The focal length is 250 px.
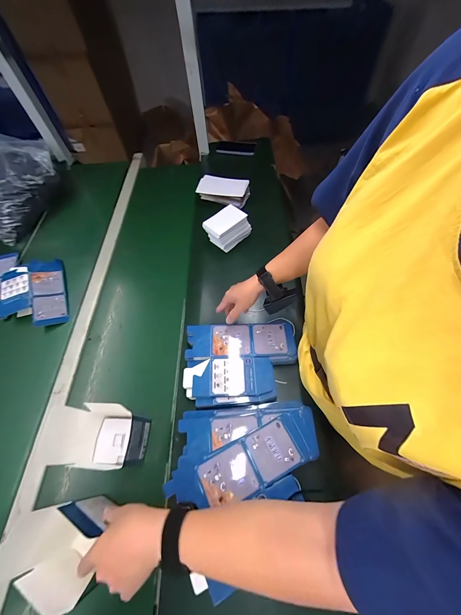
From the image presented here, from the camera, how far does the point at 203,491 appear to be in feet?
1.288

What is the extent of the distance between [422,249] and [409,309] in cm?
4.7

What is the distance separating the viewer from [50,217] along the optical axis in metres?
0.849

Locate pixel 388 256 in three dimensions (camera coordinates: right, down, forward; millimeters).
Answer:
(134, -43, 209)

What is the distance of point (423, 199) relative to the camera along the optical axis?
189 millimetres

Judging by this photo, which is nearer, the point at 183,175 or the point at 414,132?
the point at 414,132

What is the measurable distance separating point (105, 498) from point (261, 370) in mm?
364

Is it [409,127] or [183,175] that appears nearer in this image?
[409,127]

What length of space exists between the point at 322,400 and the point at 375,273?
0.834 feet

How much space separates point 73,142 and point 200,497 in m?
2.278

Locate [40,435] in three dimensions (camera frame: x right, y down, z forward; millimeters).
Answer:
(-388, 261, 501)

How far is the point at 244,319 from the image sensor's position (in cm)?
63.1

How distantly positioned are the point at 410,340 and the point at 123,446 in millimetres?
486

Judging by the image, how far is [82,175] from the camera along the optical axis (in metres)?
0.927

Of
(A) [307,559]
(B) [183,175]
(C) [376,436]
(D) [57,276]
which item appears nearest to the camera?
(C) [376,436]

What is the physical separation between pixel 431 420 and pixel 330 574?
17.2cm

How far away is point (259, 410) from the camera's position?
46.3 centimetres

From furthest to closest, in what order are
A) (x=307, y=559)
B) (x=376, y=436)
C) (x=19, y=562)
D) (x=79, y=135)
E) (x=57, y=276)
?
1. (x=79, y=135)
2. (x=57, y=276)
3. (x=19, y=562)
4. (x=307, y=559)
5. (x=376, y=436)

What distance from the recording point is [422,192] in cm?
18.9

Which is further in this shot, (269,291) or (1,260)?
(1,260)

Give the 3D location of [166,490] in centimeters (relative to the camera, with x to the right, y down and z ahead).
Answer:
(-10.3, 29.4, 39.5)

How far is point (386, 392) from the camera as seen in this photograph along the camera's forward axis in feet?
0.623

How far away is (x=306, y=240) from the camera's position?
0.441 m
